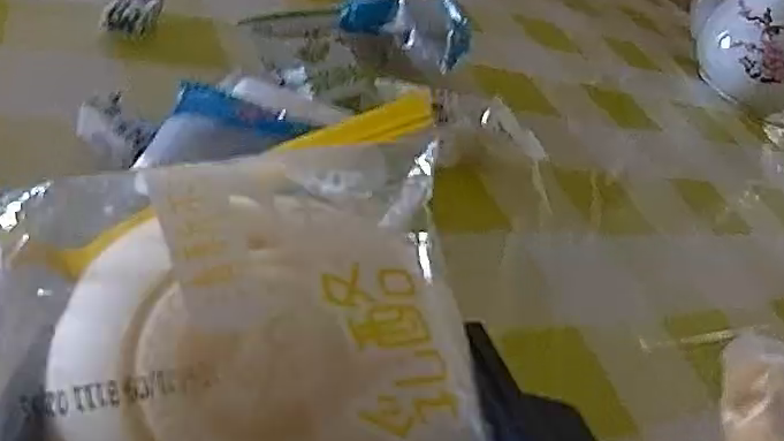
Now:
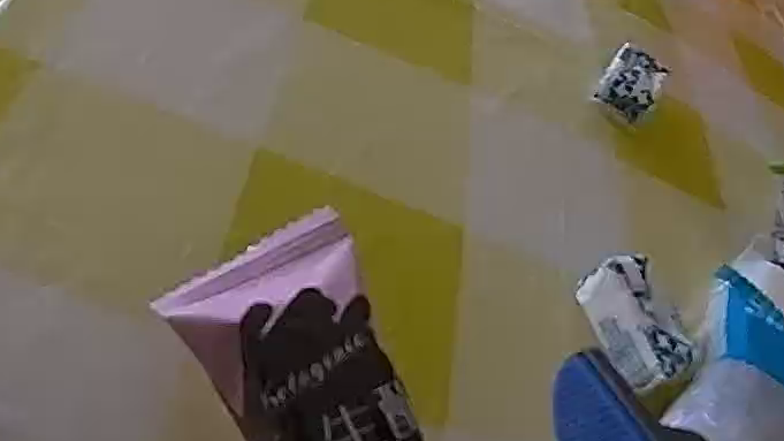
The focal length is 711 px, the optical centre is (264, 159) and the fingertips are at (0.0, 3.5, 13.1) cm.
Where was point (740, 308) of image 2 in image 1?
[187, 97]
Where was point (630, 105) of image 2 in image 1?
[125, 23]
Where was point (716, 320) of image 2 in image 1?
[173, 109]
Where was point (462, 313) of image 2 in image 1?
out of view
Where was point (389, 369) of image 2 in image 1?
out of view
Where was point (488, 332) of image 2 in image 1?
[7, 158]
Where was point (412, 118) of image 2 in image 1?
out of view
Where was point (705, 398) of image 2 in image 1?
[153, 145]
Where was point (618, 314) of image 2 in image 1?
[96, 128]
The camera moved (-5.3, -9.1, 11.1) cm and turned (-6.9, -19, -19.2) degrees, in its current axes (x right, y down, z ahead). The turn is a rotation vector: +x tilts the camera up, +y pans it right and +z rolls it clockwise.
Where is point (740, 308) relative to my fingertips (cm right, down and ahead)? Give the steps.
Match in image 1: (187, 97)
Lens distortion: too large to triangulate
Estimated depth ≈ 15.4 cm
Right of the camera ≈ 12.6 cm
Down from the camera ≈ 3.9 cm
From the fingertips = (right, down, depth) − fingertips = (12.6, 3.9, 15.4) − (0.0, 3.5, 13.1) = (12.6, 0.4, 2.3) cm
Between the fingers? no
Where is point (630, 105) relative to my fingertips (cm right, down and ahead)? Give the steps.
Match in image 1: (125, 23)
Lens distortion: too large to triangulate
Estimated depth ≈ 23.0 cm
Right of the camera ≈ 13.1 cm
Down from the camera ≈ -2.0 cm
From the fingertips = (right, down, depth) − fingertips = (13.1, -2.0, 23.0) − (0.0, 3.5, 13.1) = (13.1, -5.5, 9.9) cm
Between the fingers? no
